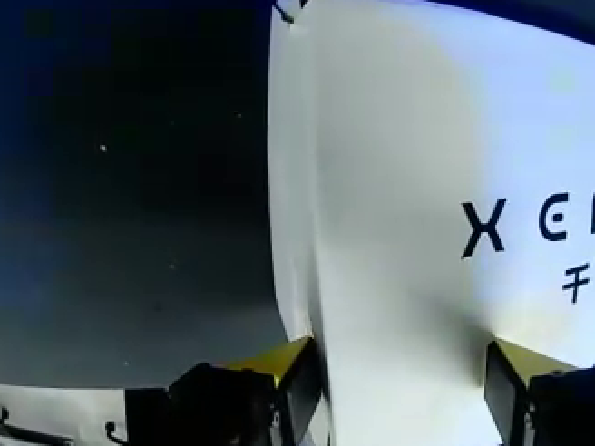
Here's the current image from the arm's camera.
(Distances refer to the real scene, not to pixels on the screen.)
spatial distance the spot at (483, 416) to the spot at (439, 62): 13 cm.
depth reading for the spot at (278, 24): 10 cm.
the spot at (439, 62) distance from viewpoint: 9 cm.
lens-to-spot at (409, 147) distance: 10 cm.
